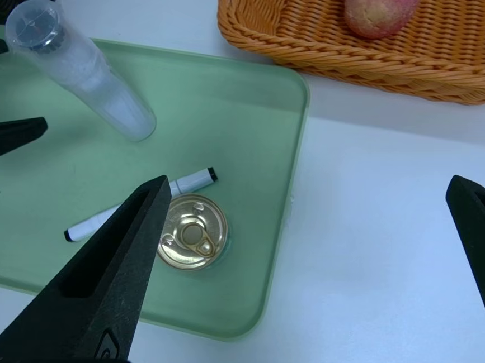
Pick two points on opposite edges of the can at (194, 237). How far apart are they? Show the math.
Physical span ≈ 6.3 cm
Opposite edges: (185, 269), (206, 198)
Span in the image = √((206 - 185)² + (269 - 198)²) = 74 px
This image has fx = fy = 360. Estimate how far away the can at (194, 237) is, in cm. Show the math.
Distance = focal length · physical span / span in the image = 360 · 6.3 / 74 = 30.6 cm
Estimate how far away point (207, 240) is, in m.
0.307
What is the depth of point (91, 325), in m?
0.067
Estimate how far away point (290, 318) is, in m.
0.323
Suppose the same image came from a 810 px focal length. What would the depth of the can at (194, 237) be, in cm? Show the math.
Distance = focal length · physical span / span in the image = 810 · 6.3 / 74 = 69.0 cm
